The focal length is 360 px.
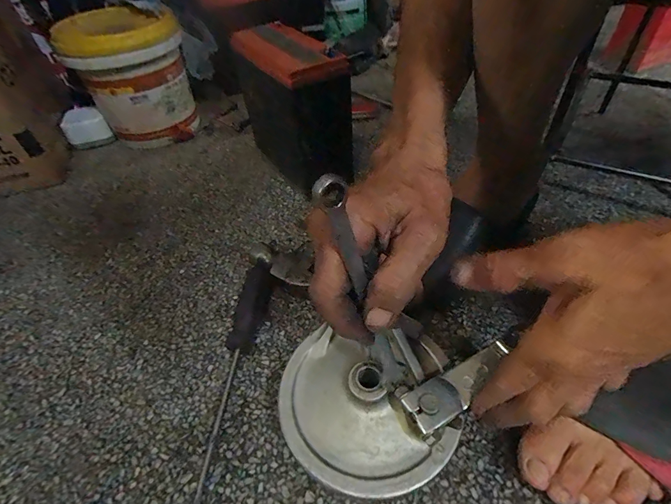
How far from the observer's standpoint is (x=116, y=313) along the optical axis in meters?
0.393

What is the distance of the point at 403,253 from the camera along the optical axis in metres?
0.185

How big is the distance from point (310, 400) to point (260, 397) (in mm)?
71

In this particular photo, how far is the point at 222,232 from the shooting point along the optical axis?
46.9 cm

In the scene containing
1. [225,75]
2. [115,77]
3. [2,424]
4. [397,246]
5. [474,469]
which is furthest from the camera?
[225,75]

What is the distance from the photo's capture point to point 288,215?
481mm

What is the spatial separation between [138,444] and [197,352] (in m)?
0.086

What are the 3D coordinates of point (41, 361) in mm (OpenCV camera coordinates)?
(-292, 108, 360)

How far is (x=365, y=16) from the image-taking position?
888 millimetres

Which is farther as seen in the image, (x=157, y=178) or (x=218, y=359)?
(x=157, y=178)

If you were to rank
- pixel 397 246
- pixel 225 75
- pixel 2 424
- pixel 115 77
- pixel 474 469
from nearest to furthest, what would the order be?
pixel 397 246
pixel 474 469
pixel 2 424
pixel 115 77
pixel 225 75

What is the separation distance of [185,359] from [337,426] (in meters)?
0.176

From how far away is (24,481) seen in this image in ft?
0.940

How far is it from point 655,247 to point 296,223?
0.378m

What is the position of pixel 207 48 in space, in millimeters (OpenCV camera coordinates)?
(-235, -373, 665)

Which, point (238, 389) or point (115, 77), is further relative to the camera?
point (115, 77)

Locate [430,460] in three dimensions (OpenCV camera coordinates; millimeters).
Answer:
(61, 134, 234)

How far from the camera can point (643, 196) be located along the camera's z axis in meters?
0.461

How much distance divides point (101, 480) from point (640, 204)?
2.106ft

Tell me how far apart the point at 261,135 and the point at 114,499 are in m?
0.500

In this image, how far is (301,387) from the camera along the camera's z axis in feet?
0.898

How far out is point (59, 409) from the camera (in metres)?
0.324

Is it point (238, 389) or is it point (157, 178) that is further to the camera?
point (157, 178)
